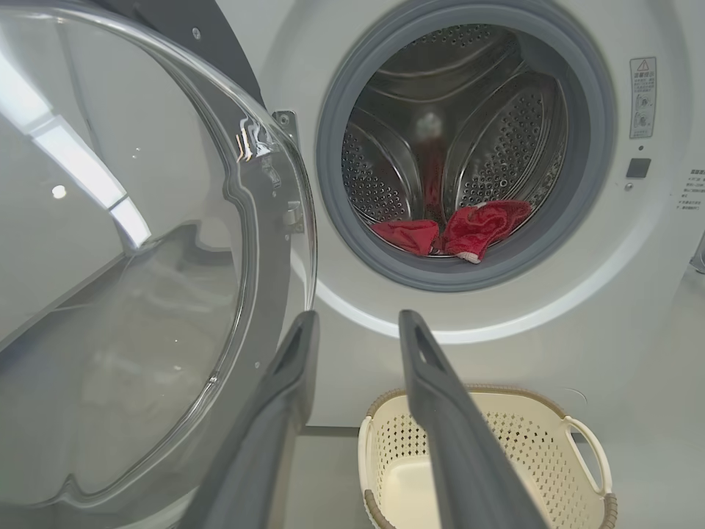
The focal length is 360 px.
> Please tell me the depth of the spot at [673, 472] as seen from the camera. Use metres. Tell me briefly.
About 0.523 metres from the camera.
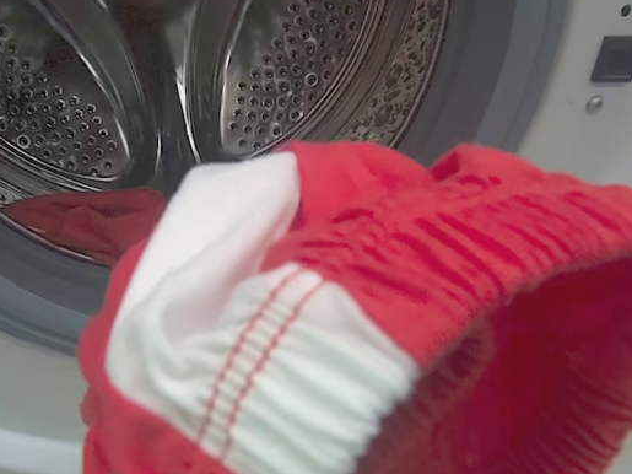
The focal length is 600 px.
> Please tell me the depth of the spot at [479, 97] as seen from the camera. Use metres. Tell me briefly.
About 0.286 metres from the camera.
